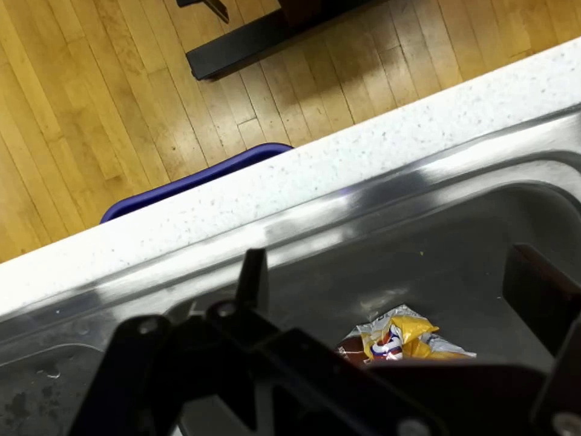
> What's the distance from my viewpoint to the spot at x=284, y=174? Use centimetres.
32.6
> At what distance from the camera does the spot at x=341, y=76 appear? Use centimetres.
113.4
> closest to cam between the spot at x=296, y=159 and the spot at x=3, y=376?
spot at x=296, y=159
